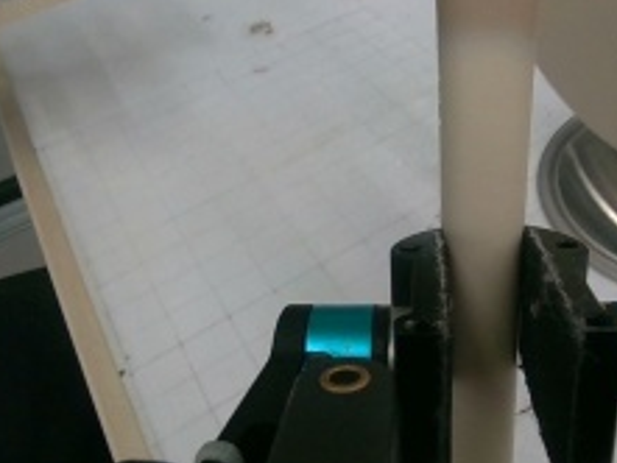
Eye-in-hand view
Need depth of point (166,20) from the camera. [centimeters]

50.2

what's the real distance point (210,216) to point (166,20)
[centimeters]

23.4

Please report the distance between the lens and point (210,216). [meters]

0.336

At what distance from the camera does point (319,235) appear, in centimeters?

30.7

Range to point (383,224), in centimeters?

30.2

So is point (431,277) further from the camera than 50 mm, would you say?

Yes.

